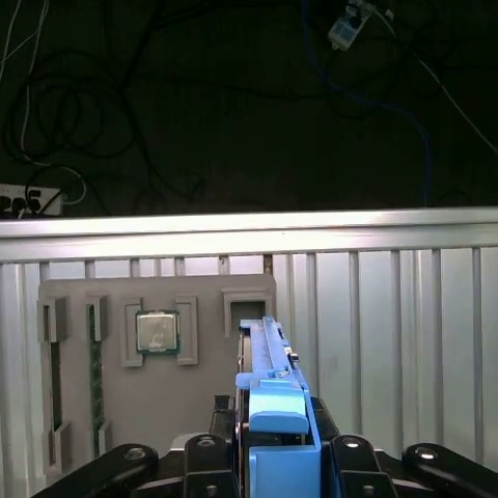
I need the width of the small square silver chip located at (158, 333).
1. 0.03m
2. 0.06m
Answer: 1. 0.03m
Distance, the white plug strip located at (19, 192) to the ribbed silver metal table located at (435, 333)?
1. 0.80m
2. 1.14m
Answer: 2. 1.14m
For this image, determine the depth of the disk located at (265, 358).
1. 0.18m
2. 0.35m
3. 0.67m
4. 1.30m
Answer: 1. 0.18m
